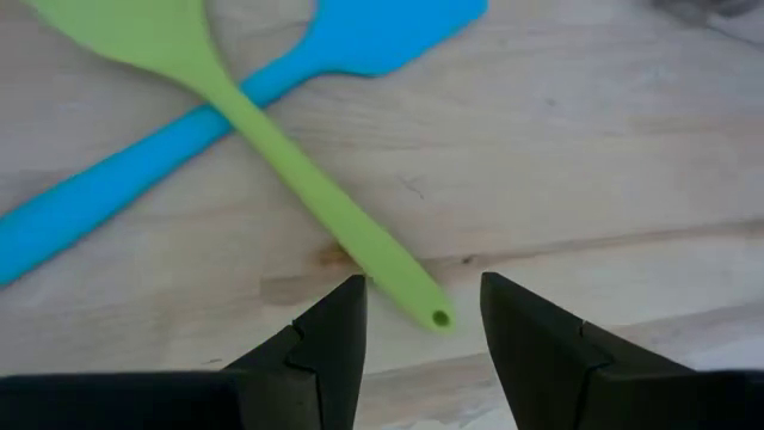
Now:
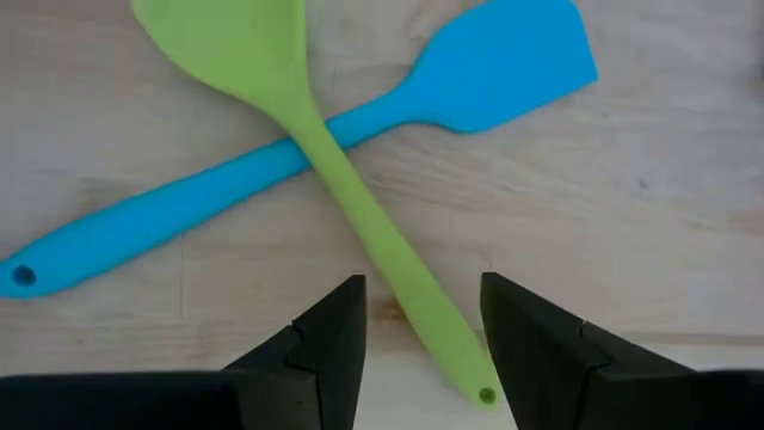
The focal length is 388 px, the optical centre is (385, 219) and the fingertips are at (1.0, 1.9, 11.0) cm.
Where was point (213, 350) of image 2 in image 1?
[172, 322]
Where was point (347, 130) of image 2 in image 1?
[261, 89]
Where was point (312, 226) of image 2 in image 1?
[245, 185]
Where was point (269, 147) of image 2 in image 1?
[188, 116]
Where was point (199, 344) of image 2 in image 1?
[159, 319]
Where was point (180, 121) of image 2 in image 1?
[95, 104]
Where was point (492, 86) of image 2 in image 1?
[388, 27]
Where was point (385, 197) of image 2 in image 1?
[308, 147]
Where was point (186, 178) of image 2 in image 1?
[113, 156]
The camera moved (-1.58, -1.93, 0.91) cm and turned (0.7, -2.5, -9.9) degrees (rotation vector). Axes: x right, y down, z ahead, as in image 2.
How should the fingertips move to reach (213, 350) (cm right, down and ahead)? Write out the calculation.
Match in image 1: (172, 322)
Lens distortion: small
Corrected for the turn = (172, 322) rotated by (-0.7, 2.5, 9.9) degrees = (178, 289)
Shift in y = 289 - 350 = -61 px
Pixels from centre = 289 - 219 = 70 px
Depth = (focal length · move down - pixels from centre · move ahead) / shift = (388 · (-1.93) - 70 · 0.91) / (-61) = (-748.84 - 63.7) / (-61) = -812.54 / (-61) = 13.3 cm
Right of the camera = (x - centre x) · depth / focal length = (213 - 385) · 13.3 / 388 = -5.9 cm
Down from the camera = (y - centre y) · depth / focal length = (350 - 219) · 13.3 / 388 = 4.5 cm
From the fingertips = (right, down, depth) - fingertips = (-5.9, 4.5, 13.3) - (1.0, 1.9, 11.0) = (-6.9, 2.6, 2.3) cm
Between the fingers? no
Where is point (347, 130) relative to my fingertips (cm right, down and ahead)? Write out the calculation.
Match in image 1: (261, 89)
Lens distortion: small
Corrected for the turn = (261, 89) rotated by (-0.7, 2.5, 9.9) degrees = (303, 78)
Shift in y = 78 - 130 = -52 px
Pixels from centre = 78 - 219 = -141 px
Depth = (focal length · move down - pixels from centre · move ahead) / shift = (388 · (-1.93) - (-141) · 0.91) / (-52) = (-748.84 - (-128.31)) / (-52) = -620.53 / (-52) = 11.9 cm
Right of the camera = (x - centre x) · depth / focal length = (347 - 385) · 11.9 / 388 = -1.2 cm
Down from the camera = (y - centre y) · depth / focal length = (130 - 219) · 11.9 / 388 = -2.7 cm
From the fingertips = (right, down, depth) - fingertips = (-1.2, -2.7, 11.9) - (1.0, 1.9, 11.0) = (-2.2, -4.6, 0.9) cm
Between the fingers? no
